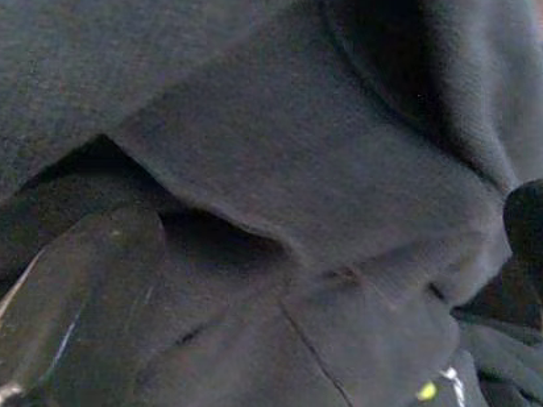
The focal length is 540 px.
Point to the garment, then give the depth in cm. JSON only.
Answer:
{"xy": [262, 146], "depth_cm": 10.4}

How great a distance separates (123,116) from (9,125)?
0.052ft

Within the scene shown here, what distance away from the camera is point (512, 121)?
0.116 m

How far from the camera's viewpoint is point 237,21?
0.076 m

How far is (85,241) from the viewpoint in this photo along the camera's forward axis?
7.4 centimetres

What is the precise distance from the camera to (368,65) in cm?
10.7

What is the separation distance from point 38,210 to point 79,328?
36mm

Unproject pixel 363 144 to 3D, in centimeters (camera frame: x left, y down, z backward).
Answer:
(-1.9, -1.2, -11.0)

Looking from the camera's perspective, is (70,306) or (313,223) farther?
(313,223)

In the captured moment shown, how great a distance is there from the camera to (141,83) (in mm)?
77

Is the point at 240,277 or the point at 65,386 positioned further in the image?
the point at 240,277

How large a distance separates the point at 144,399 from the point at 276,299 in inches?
1.33

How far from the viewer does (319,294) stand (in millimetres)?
121

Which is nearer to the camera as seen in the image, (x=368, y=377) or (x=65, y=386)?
(x=65, y=386)

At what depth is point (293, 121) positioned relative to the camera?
10.6 centimetres

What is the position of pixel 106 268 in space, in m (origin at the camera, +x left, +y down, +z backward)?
(0.023, 0.009, -0.072)

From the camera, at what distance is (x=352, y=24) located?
0.104 meters
